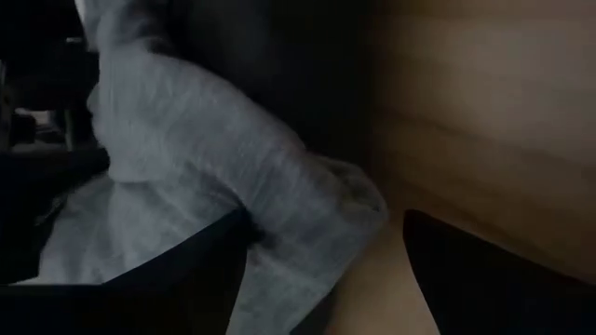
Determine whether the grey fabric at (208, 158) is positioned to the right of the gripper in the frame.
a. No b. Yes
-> a
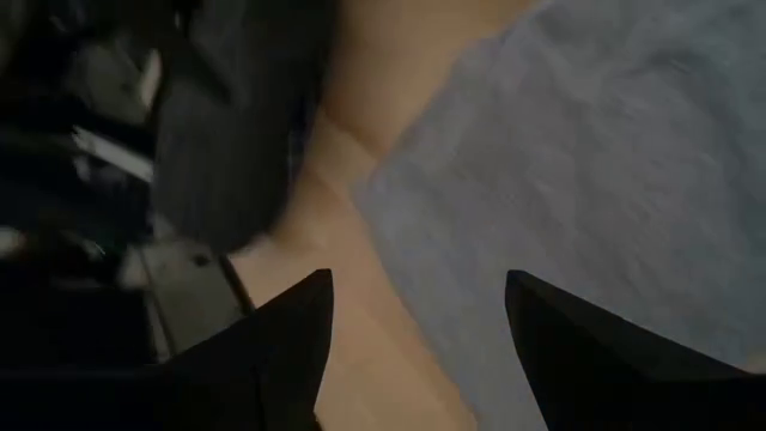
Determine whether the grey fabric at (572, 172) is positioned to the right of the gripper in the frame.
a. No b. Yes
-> b
